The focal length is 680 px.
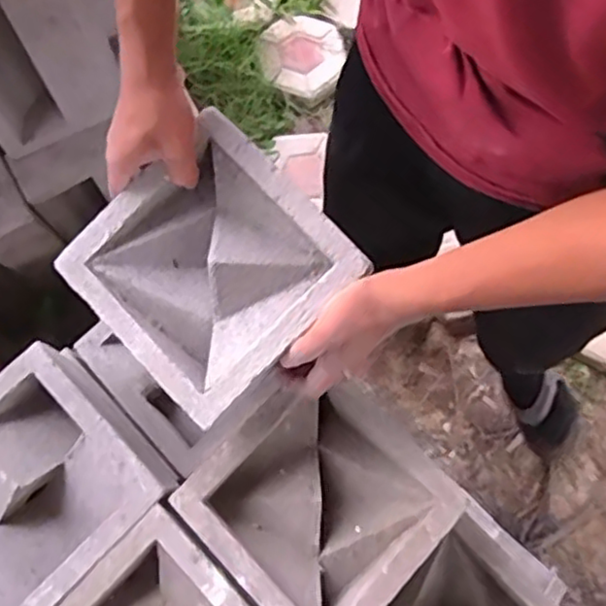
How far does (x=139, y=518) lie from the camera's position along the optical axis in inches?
25.41

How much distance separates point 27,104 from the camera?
0.98 meters

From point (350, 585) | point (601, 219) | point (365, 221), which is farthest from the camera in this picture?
point (365, 221)

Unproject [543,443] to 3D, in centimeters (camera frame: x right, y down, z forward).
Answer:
(43.8, 25.2, 129.9)

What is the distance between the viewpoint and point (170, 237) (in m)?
0.62

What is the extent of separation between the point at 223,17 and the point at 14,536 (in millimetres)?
1090

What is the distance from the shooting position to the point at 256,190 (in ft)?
1.99

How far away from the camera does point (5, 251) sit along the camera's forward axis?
1.05 m

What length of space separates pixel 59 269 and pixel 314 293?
8.95 inches

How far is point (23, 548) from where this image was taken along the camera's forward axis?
0.67 metres

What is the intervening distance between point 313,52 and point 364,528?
3.600 feet

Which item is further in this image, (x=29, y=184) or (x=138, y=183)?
(x=29, y=184)

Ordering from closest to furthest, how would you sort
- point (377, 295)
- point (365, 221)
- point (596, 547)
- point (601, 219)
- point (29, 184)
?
point (601, 219)
point (377, 295)
point (365, 221)
point (29, 184)
point (596, 547)

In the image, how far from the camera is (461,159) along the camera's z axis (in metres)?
0.55

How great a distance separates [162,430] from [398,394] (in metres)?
0.70

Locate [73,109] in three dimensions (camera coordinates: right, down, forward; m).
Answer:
(-0.341, -0.287, 0.977)

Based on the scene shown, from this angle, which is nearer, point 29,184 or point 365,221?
point 365,221

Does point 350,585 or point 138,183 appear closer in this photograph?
point 138,183

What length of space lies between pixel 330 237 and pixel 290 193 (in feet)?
0.17

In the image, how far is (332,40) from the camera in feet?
4.84

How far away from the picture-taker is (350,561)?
2.218ft

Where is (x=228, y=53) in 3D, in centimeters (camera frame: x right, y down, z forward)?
(-15.4, -51.8, 137.1)

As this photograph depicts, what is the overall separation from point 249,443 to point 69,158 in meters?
0.57
